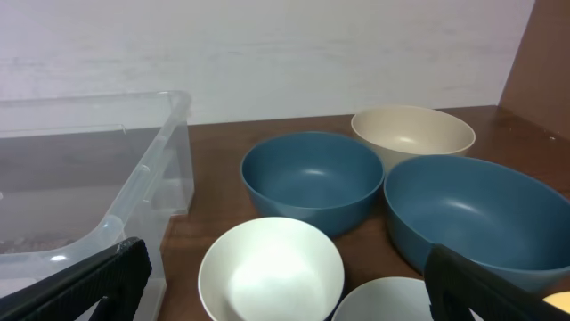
### What is the forward (approach-axis) distance from the jaw tips to the blue bowl seen at (313, 173)?
29.8 cm.

### Camera view: the blue bowl seen at (313, 173) left or right of the gripper?
Right.

